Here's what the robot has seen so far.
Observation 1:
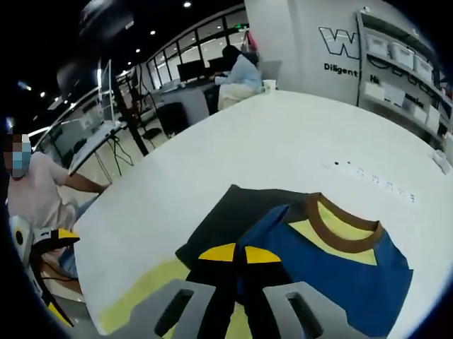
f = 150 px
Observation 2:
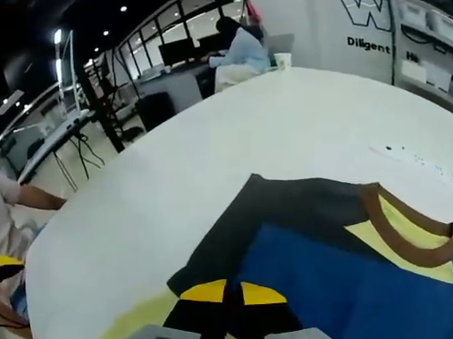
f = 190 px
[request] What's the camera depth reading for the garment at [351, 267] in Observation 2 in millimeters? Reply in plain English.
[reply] 108 mm.
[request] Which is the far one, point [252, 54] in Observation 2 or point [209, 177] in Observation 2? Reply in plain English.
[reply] Point [252, 54] in Observation 2 is further.
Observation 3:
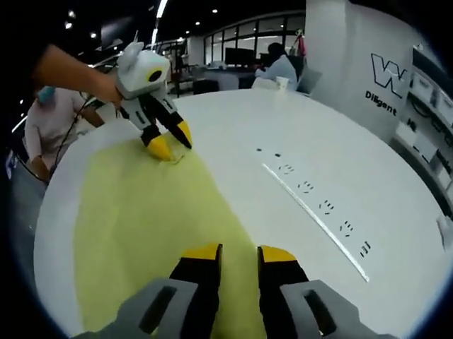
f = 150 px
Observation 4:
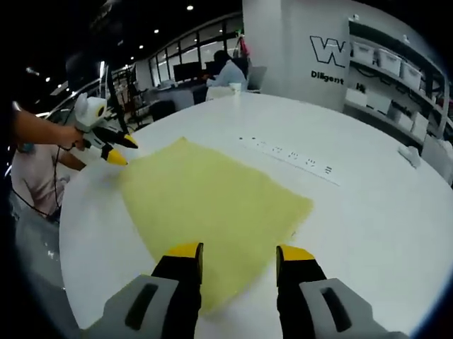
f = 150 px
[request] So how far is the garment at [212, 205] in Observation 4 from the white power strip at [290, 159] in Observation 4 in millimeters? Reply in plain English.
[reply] Around 191 mm, point to point.
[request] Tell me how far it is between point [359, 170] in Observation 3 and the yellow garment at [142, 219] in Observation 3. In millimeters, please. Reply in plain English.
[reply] ~382 mm
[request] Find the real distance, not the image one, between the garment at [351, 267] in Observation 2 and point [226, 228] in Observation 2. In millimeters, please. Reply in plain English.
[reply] 114 mm or so.
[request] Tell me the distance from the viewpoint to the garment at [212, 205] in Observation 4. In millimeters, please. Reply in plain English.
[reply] I'd estimate 223 mm.
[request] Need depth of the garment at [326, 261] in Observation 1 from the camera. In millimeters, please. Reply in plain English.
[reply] I'd estimate 138 mm.
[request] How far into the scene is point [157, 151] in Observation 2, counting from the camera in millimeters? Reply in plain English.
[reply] 340 mm or so.
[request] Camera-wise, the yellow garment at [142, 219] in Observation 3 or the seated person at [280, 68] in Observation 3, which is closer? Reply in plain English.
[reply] The yellow garment is the nearer one.
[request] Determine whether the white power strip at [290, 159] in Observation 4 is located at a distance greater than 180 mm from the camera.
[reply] yes
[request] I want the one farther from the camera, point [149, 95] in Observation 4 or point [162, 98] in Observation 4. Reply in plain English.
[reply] Point [149, 95] in Observation 4, I'd say.
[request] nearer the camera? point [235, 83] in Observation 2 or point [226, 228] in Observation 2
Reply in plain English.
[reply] The closer one is point [226, 228] in Observation 2.
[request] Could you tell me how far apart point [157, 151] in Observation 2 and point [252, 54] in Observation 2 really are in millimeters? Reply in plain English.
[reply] Just about 1674 mm.
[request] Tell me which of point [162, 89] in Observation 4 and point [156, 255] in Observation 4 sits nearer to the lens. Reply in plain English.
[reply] Point [156, 255] in Observation 4 sits closer.
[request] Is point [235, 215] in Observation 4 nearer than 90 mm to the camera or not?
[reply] no
